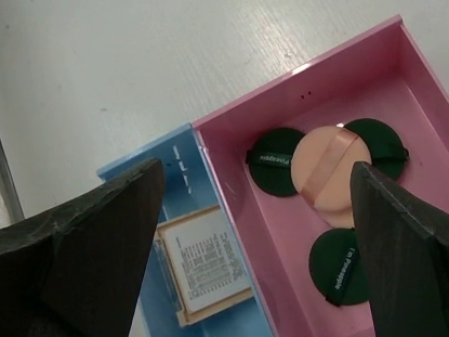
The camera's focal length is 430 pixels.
### Is the tray at pixel (x=424, y=64) positioned less than 30 cm from the arm's fingertips?
Yes

### In this wrist-cam shot, is the palette at pixel (x=201, y=262) on the left or the right side of the fingers?
Left

### From the camera, how far is the palette at pixel (x=201, y=262)?
Approx. 29.3 cm

